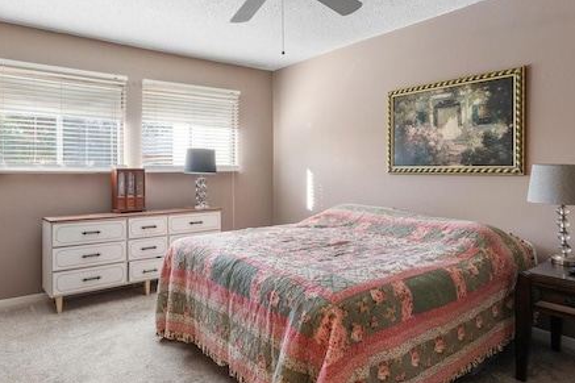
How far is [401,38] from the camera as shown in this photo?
375 centimetres

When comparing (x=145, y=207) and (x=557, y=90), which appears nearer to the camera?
(x=557, y=90)

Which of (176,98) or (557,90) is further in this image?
(176,98)

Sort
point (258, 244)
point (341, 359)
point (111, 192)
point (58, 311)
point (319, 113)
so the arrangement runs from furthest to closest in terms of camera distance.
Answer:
point (319, 113), point (111, 192), point (58, 311), point (258, 244), point (341, 359)

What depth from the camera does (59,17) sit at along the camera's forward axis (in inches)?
124

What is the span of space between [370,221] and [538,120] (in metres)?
1.43

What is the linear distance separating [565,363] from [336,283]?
6.13ft

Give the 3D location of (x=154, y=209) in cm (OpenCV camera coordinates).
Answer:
(-147, 20, 418)

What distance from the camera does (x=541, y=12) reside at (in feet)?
9.65

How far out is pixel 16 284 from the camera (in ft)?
11.1

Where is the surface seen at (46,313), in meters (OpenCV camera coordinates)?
(-2.08, 1.06, 3.22)

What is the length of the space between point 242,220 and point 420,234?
2505 mm

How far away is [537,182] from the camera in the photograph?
8.52 ft

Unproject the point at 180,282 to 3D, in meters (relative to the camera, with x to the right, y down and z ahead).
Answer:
(-0.74, 0.62, 2.64)

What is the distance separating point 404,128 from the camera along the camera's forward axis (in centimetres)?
377

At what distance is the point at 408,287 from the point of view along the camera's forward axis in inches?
78.1

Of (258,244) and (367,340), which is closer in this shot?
(367,340)

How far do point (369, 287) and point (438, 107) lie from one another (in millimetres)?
2243

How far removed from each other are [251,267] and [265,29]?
246 centimetres

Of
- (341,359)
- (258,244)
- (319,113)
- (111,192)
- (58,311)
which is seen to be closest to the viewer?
(341,359)

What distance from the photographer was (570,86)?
286 cm

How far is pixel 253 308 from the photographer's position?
2013mm

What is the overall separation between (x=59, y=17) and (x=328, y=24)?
2402 millimetres
